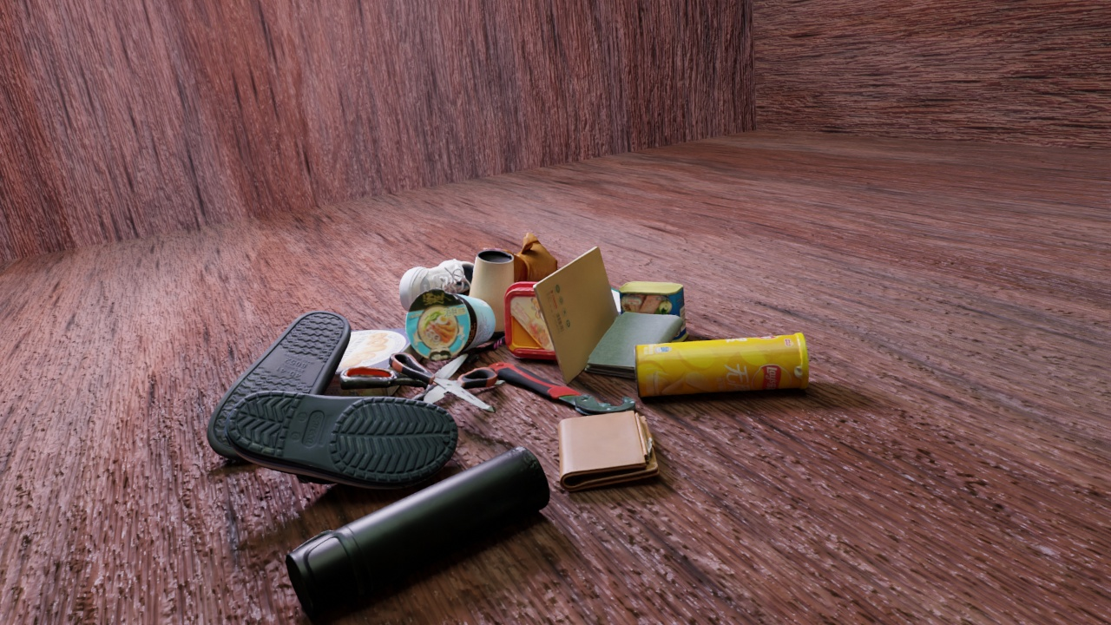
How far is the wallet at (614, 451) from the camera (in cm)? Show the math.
Edges: (559, 452), (655, 452)
Physical span parallel to the image plane ≈ 10.7 cm
Span in the image = 655 − 559 = 96 px
Focal length ≈ 800 px
Distance from the camera = focal length × physical span ÷ span in the image = 800 × 10.7 ÷ 96 = 89.2 cm
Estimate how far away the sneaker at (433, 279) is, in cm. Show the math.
Edges: (398, 292), (472, 271)
Physical span parallel to the image plane ≈ 14.6 cm
Span in the image = √((472 − 398)² + (292 − 271)²) = 77 px
Distance from the camera = focal length × physical span ÷ span in the image = 800 × 14.6 ÷ 77 = 151.7 cm
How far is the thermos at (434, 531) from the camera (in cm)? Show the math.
Edges: (292, 586), (544, 470)
Physical span parallel to the image plane ≈ 26.0 cm
Span in the image = √((544 − 292)² + (586 − 470)²) = 277 px
Distance from the camera = focal length × physical span ÷ span in the image = 800 × 26.0 ÷ 277 = 75.1 cm
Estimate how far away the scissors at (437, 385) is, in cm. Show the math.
Edges: (391, 364), (497, 379)
Physical span parallel to the image plane ≈ 13.9 cm
Span in the image = √((497 − 391)² + (379 − 364)²) = 107 px
Distance from the camera = focal length × physical span ÷ span in the image = 800 × 13.9 ÷ 107 = 103.9 cm
